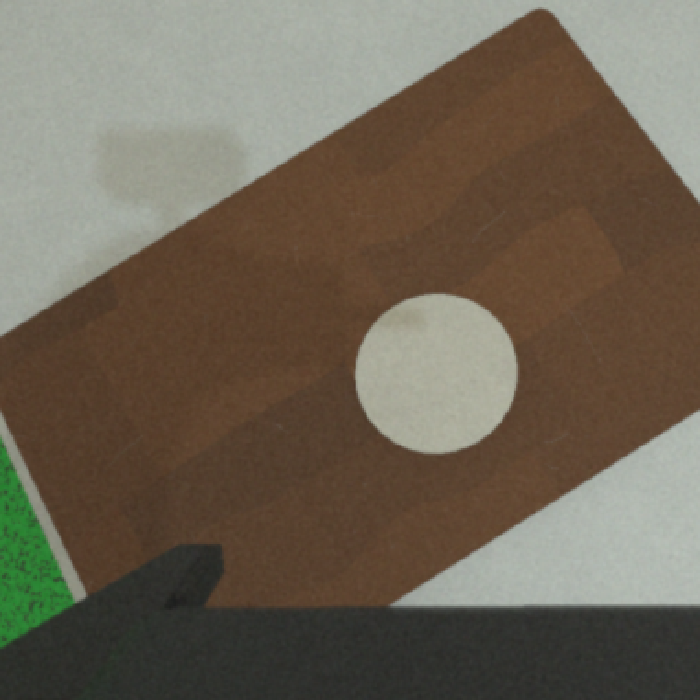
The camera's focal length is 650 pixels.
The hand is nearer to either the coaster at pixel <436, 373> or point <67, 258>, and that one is the coaster at pixel <436, 373>.
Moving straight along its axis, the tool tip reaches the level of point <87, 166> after 34 centimeters.
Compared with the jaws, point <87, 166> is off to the left.
